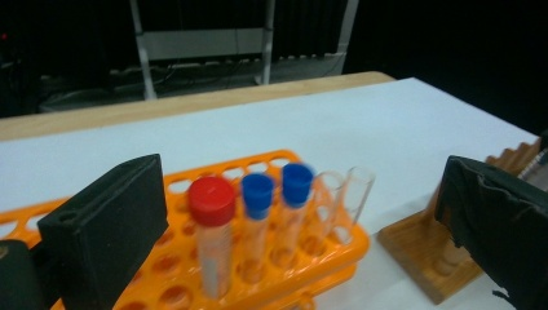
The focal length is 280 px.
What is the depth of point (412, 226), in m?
0.254
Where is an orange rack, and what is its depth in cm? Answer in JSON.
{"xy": [164, 287], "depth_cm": 15.8}
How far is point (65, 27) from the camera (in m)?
1.386
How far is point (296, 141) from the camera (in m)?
0.375
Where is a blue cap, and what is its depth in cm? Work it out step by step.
Position in the image: (257, 184)
Endpoints: (257, 173), (257, 220)
Apparent size = 220 - 173 = 47 px
True size ≈ 2.2 cm
Depth = focal length · true size / apparent size = 280 · 2.2 / 47 = 13.1 cm
